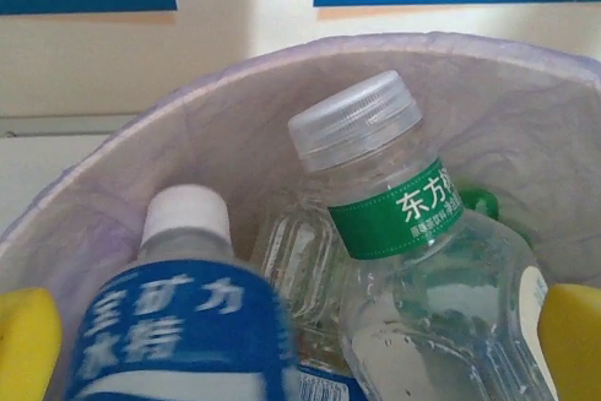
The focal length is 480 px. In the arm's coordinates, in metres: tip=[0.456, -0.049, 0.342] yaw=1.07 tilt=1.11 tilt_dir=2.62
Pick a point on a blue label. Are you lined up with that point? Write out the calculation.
Blue label: pixel (334, 397)
Where the gripper would land if it went straight down: (289, 391)
Offset right in the picture: about 0.015 m
Offset up in the picture: about -0.001 m
Picture right, in the arm's axes = (cos(yaw), sin(yaw)) = (cos(1.07), sin(1.07)) = (0.480, 0.877)
Picture up, in the arm's axes = (-sin(yaw), cos(yaw)) = (-0.877, 0.480)
Move = offset right * picture right + offset up * picture up = 0.015 * (0.480, 0.877) + (-0.001) * (-0.877, 0.480) = (0.008, 0.013) m
Goal = tip + move = (0.456, -0.049) + (0.008, 0.013) = (0.464, -0.036) m
Distance to move = sqrt(0.008^2 + 0.013^2) = 0.015 m
Lined up (within 0.02 m)? 0.015 < 0.02, so yes
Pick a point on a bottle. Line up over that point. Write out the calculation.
Bottle: pixel (445, 287)
Where the gripper would land if it went straight down: (289, 391)
Offset right in the picture: about 0.043 m
Offset up in the picture: about 0.019 m
Picture right, in the arm's axes = (cos(yaw), sin(yaw)) = (cos(1.07), sin(1.07)) = (0.480, 0.877)
Picture up, in the arm's axes = (-sin(yaw), cos(yaw)) = (-0.877, 0.480)
Move = offset right * picture right + offset up * picture up = 0.043 * (0.480, 0.877) + 0.019 * (-0.877, 0.480) = (0.004, 0.047) m
Goal = tip + move = (0.456, -0.049) + (0.004, 0.047) = (0.460, -0.002) m
Distance to move = sqrt(0.004^2 + 0.047^2) = 0.047 m
Already lined up (within 0.02 m)? 0.047 >= 0.02, so no
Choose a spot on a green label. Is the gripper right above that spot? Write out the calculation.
Green label: pixel (400, 220)
Where the gripper would land if it went straight down: (289, 391)
Offset right in the picture: about 0.031 m
Offset up in the picture: about 0.037 m
Picture right, in the arm's axes = (cos(yaw), sin(yaw)) = (cos(1.07), sin(1.07)) = (0.480, 0.877)
Picture up, in the arm's axes = (-sin(yaw), cos(yaw)) = (-0.877, 0.480)
Move = offset right * picture right + offset up * picture up = 0.031 * (0.480, 0.877) + 0.037 * (-0.877, 0.480) = (-0.018, 0.045) m
Goal = tip + move = (0.456, -0.049) + (-0.018, 0.045) = (0.438, -0.004) m
Distance to move = sqrt((-0.018)^2 + 0.045^2) = 0.048 m
Lined up (within 0.02 m)? 0.048 >= 0.02, so no
